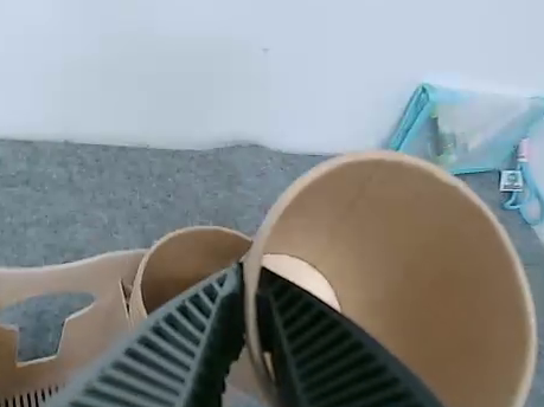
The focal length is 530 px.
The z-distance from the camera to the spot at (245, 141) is 55.7 cm.
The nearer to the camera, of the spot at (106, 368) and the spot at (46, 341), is the spot at (106, 368).
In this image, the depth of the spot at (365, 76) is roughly 53.4 cm.
